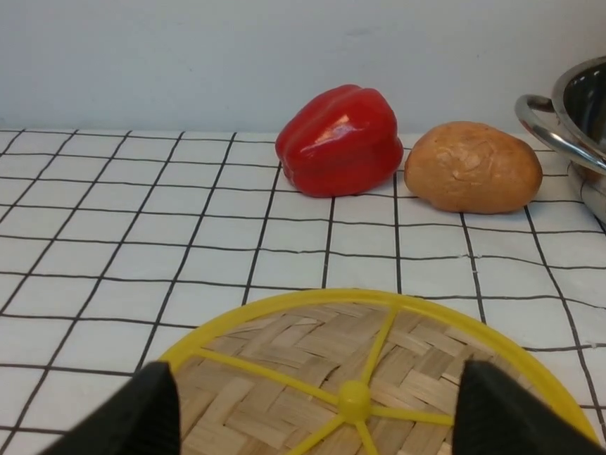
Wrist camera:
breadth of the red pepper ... 9 centimetres
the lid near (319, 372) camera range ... 32 centimetres
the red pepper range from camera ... 45 centimetres
